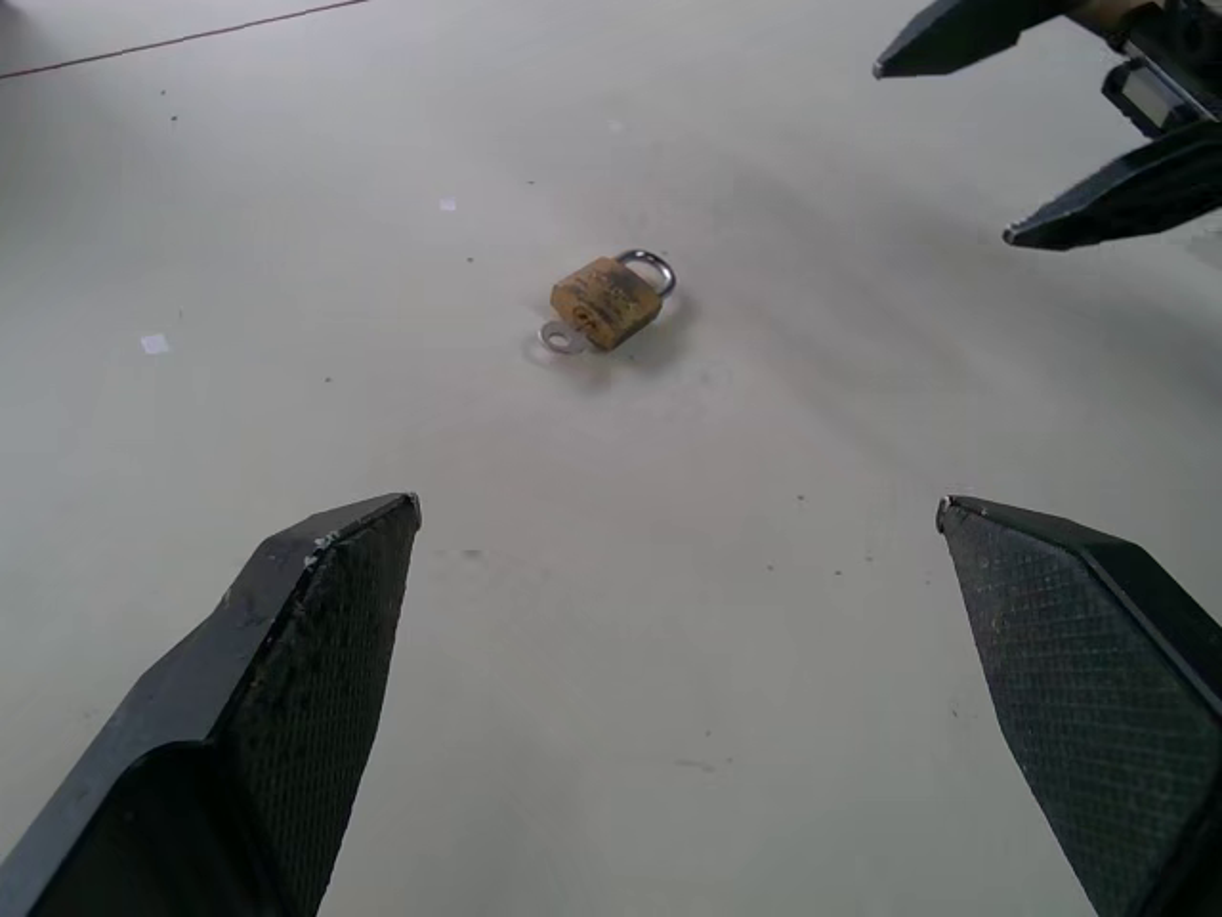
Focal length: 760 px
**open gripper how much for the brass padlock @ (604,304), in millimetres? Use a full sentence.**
Side to side, the width of the brass padlock @ (604,304) is about 25 millimetres.

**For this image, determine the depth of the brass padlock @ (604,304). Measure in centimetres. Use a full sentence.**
The brass padlock @ (604,304) lies at roughly 21.3 centimetres from the camera.

